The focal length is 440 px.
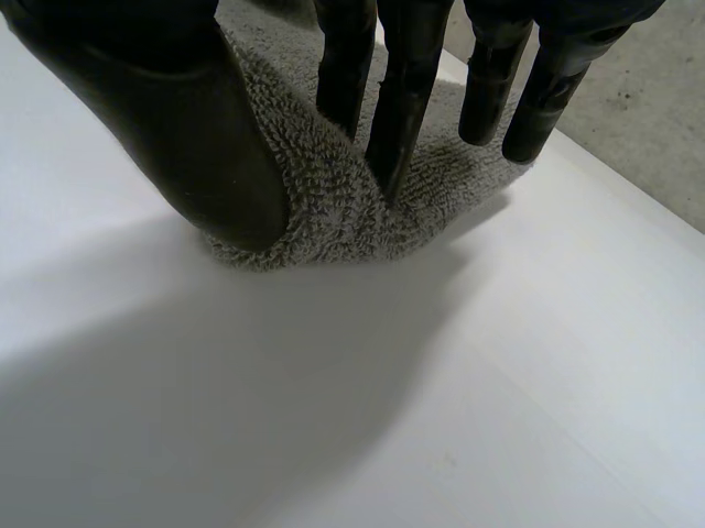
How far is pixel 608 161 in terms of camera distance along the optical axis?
57.8cm

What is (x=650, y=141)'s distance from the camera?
0.547 metres

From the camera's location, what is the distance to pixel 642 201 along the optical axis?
0.512 meters

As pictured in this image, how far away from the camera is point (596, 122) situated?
57.5 centimetres

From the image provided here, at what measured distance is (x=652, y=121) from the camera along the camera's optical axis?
54.0cm

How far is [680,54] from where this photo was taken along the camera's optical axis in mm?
508

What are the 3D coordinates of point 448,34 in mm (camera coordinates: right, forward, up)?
(152, 653, 343)

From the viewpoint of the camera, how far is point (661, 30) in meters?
0.511

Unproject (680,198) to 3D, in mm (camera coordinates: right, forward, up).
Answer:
(421, 546, 79)

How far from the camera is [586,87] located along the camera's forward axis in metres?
0.569

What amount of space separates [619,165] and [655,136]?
51 millimetres

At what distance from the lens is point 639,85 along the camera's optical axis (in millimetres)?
538

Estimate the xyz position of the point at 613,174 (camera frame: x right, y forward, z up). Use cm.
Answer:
(33.8, 55.0, 11.0)
